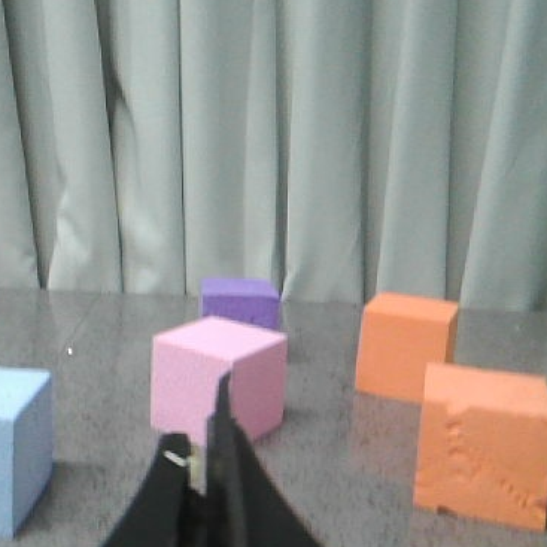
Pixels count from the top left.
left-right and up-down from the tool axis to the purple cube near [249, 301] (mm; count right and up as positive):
(39, -138)
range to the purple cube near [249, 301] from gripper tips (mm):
449
